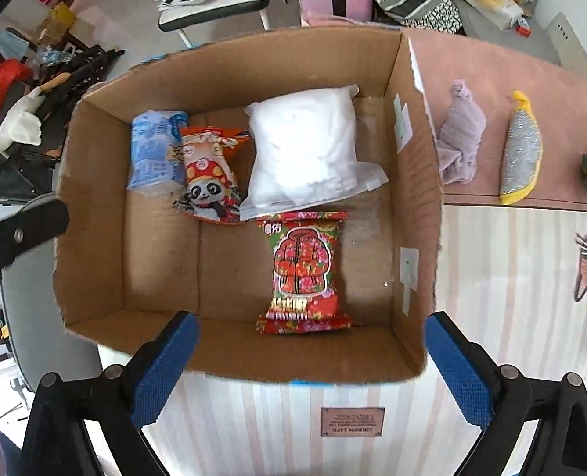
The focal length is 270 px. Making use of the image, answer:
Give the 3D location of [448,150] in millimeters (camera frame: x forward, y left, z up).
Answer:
(209, -141, 80)

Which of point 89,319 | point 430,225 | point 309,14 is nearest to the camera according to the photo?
point 430,225

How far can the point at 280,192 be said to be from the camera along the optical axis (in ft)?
0.704

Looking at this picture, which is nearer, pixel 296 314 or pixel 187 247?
pixel 296 314

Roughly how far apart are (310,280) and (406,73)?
178 mm

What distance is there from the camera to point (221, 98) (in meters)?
0.253

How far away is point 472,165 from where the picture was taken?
0.213 meters

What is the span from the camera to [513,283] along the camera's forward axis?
8.83 inches

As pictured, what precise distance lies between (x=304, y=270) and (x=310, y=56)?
0.181 meters

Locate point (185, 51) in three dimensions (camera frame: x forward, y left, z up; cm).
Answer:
(17.4, 9.3, 15.6)

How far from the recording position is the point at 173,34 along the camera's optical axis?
3.619 feet

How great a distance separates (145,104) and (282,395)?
35.9cm

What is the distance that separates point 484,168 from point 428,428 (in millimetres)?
312

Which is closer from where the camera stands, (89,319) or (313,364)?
(313,364)

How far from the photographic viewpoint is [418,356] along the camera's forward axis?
149 mm

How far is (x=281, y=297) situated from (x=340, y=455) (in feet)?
0.772

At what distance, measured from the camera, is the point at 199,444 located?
28.7 centimetres

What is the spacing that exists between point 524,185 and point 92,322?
472 millimetres

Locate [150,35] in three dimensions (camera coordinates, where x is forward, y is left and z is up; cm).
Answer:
(114.0, 91.1, 124.0)

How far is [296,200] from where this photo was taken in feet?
0.714

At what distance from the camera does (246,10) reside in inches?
25.00

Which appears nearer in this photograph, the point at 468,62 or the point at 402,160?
the point at 402,160

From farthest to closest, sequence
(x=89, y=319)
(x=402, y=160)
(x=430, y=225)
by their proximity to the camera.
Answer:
(x=89, y=319), (x=402, y=160), (x=430, y=225)
